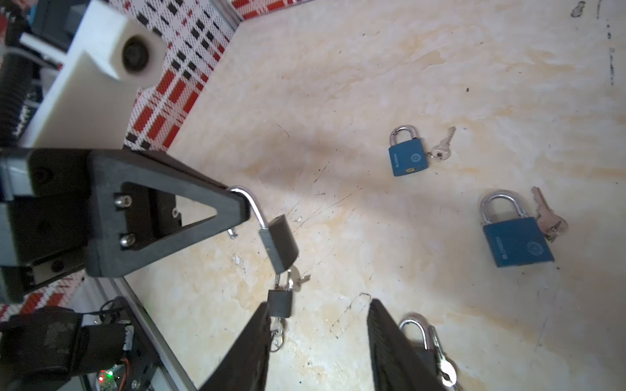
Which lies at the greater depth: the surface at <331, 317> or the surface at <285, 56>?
surface at <285, 56>
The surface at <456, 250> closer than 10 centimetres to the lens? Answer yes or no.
No.
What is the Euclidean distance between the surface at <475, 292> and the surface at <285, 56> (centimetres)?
51.2
